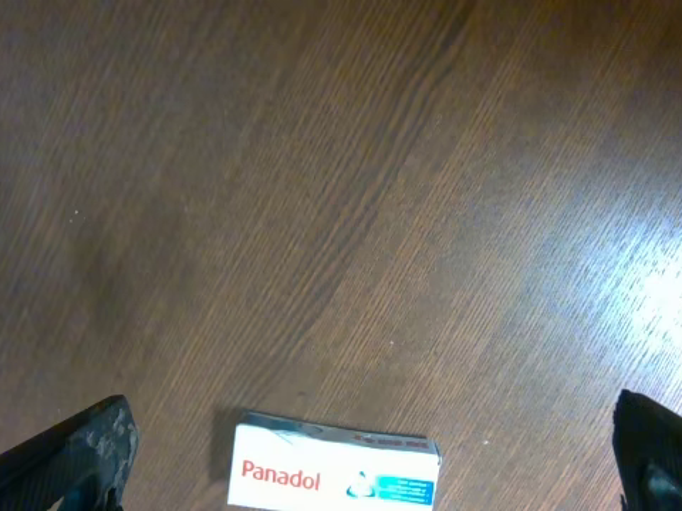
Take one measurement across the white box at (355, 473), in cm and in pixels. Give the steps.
True size ≈ 11.9 cm
Edge pixels: (233, 457), (435, 484)
Size in pixels = sqrt((435 - 233)^2 + (484 - 457)^2) = 204 px
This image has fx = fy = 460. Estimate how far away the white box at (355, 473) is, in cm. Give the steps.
Depth = focal length * true size / size in pixels = 460 * 11.9 / 204 = 26.8 cm
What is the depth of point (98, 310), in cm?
29.9
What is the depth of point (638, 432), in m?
0.082
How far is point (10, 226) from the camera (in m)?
0.298
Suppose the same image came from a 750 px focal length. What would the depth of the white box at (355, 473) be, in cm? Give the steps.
Depth = focal length * true size / size in pixels = 750 * 11.9 / 204 = 43.8 cm
